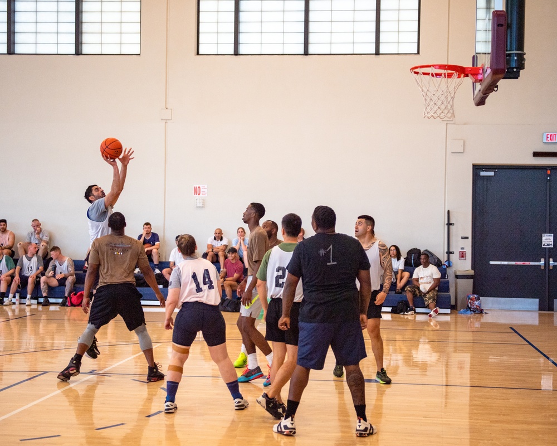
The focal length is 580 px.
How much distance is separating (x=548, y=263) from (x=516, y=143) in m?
2.76

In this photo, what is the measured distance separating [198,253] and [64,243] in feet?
10.6

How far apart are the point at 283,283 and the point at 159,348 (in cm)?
344

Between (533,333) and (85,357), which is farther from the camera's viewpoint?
(533,333)

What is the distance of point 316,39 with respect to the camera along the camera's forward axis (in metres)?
13.4

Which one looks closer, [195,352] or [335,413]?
[335,413]

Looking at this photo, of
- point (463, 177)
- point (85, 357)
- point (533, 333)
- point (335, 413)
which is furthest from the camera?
point (463, 177)

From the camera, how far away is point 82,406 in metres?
5.02

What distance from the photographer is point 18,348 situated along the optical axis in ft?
24.7

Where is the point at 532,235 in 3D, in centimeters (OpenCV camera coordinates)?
(565, 28, 1282)

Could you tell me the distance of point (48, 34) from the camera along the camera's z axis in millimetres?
13883

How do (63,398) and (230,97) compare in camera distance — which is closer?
(63,398)

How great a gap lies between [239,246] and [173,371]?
828 cm

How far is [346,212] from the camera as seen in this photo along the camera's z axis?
43.5ft

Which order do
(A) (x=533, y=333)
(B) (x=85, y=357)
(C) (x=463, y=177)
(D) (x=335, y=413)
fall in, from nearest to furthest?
(D) (x=335, y=413), (B) (x=85, y=357), (A) (x=533, y=333), (C) (x=463, y=177)

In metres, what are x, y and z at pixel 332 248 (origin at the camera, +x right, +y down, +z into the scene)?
(0.39, 0.19, 4.22)

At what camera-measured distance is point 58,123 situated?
13.8 meters

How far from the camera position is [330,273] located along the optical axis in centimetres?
420

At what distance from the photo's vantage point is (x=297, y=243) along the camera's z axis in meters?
4.64

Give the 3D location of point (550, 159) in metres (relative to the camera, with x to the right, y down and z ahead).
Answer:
(5.99, -1.40, 12.67)

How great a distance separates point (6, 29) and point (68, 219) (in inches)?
191

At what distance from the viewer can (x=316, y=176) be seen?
13328mm

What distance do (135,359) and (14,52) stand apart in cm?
1024
